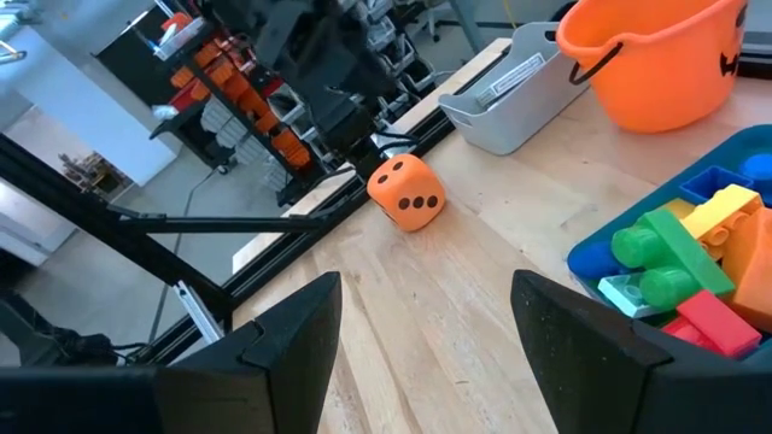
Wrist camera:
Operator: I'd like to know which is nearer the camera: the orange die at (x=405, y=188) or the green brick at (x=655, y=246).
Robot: The green brick
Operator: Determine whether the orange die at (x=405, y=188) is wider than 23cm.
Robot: No
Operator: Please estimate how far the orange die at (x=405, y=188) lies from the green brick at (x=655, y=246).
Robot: 12.0in
